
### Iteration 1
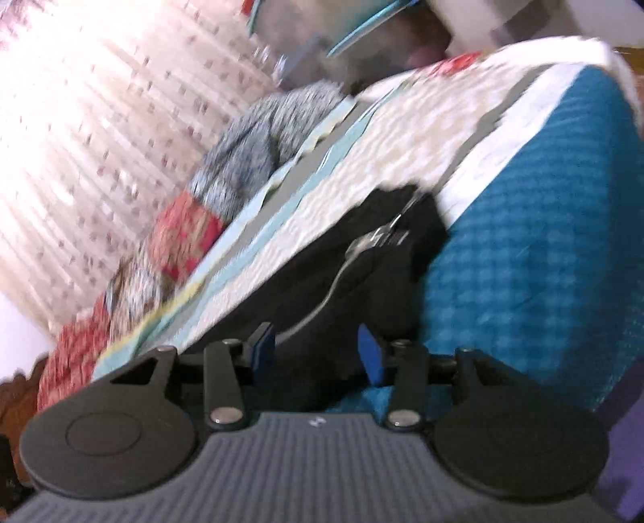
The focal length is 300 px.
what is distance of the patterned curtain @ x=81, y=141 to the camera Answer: I'd say 103.7 cm.
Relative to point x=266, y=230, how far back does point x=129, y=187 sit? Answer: 67.5 cm more distance.

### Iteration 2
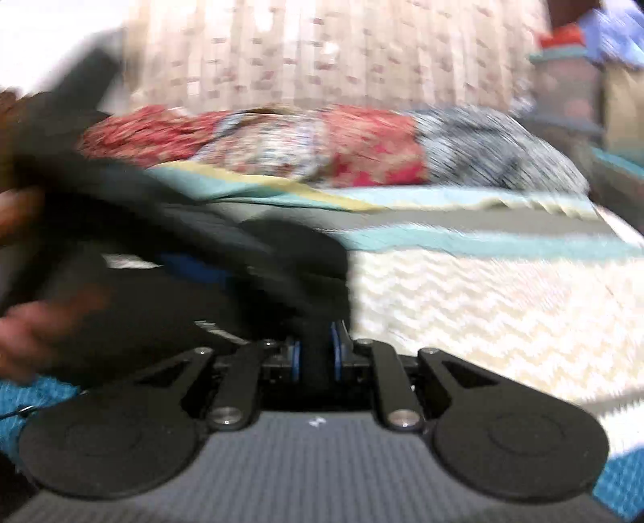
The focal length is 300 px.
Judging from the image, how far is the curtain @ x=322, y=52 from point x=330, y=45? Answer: 4.8 cm
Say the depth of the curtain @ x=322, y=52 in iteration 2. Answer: Around 105.5 cm.
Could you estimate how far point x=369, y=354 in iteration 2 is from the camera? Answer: Around 9.1 cm.
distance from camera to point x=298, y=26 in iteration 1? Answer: The camera is 82.2 cm from point x=298, y=26 in iteration 1.
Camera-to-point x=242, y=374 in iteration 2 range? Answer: Looks like 7.2 cm.
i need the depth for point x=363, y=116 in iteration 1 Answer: The camera is 48.2 cm from point x=363, y=116 in iteration 1.
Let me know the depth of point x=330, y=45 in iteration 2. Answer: Roughly 103.8 cm from the viewpoint.
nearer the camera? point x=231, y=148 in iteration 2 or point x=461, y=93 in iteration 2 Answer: Closer: point x=231, y=148 in iteration 2
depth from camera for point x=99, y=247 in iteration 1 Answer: I'd say 120.2 cm.
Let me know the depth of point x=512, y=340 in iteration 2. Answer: About 18.7 cm.
